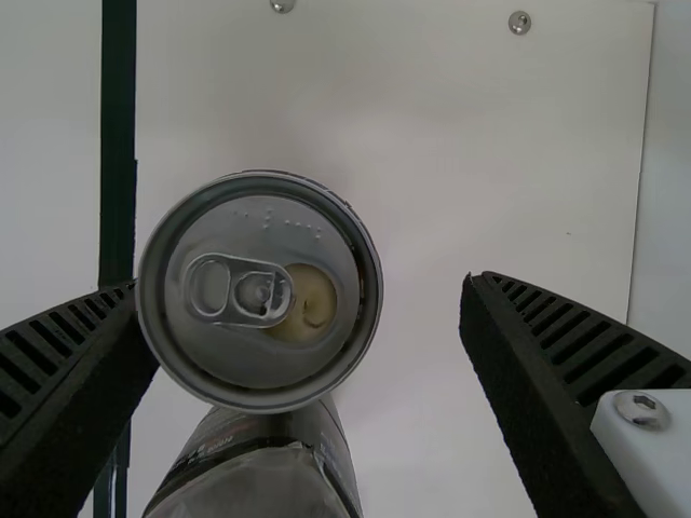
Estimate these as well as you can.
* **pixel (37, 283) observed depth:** 234 millimetres
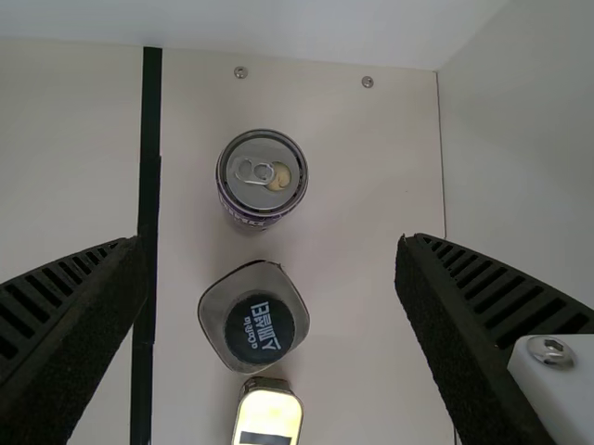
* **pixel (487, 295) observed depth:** 81 millimetres
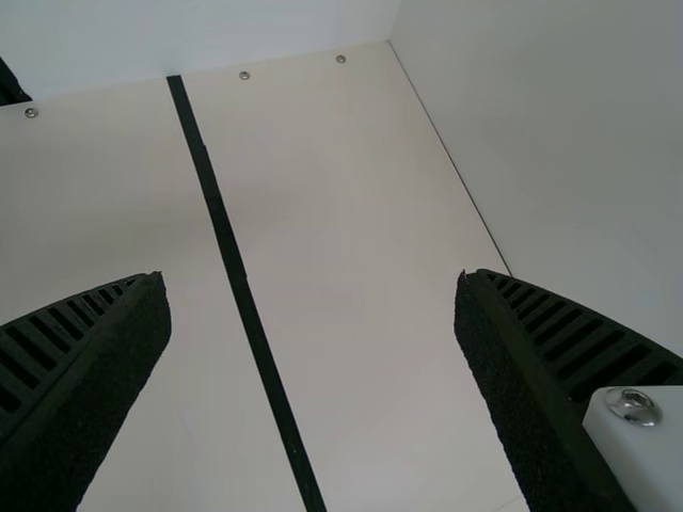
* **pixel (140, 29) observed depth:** 469 millimetres
